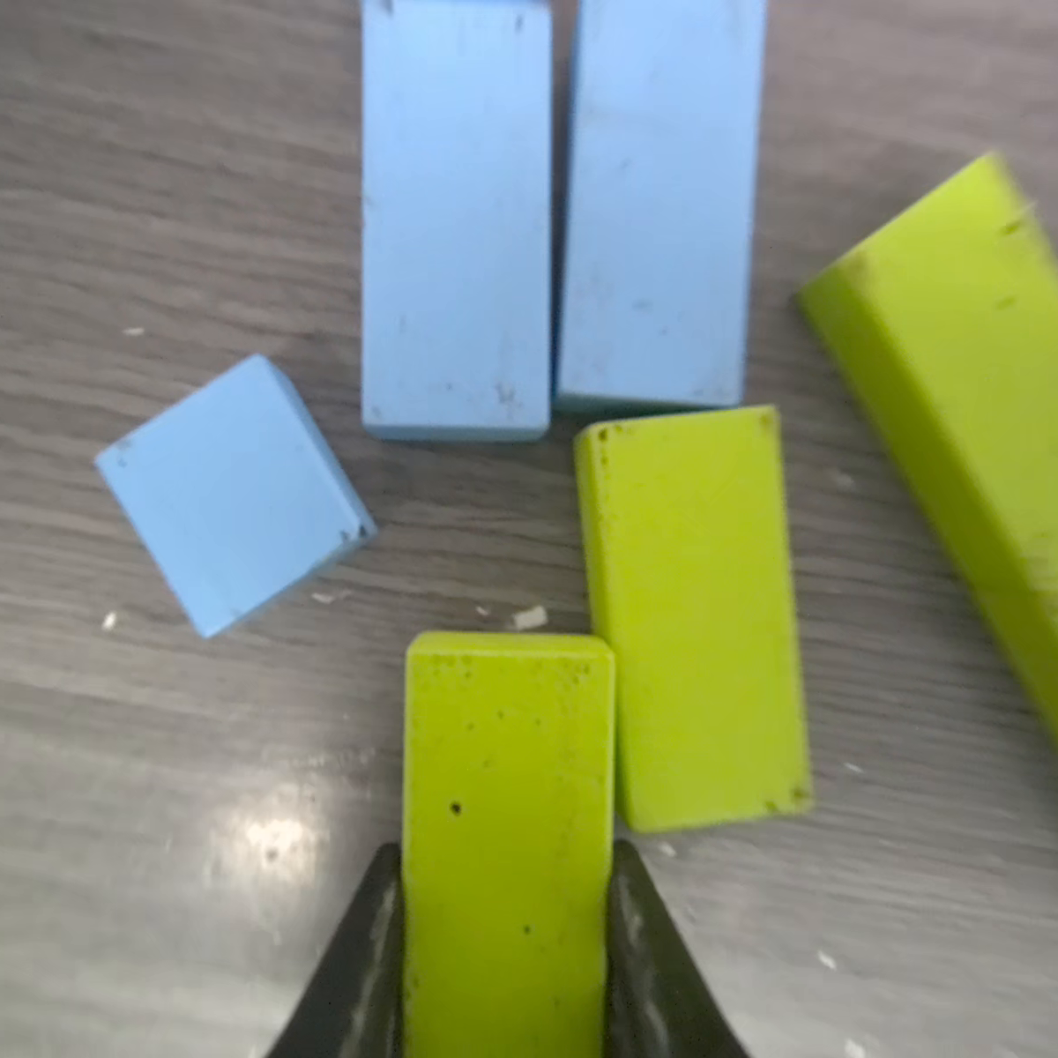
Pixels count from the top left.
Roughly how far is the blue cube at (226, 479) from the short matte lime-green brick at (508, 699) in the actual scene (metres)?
0.051 m
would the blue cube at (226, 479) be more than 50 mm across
no
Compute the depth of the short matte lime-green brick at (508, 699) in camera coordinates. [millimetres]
79 mm
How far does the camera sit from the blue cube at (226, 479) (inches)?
3.5 in
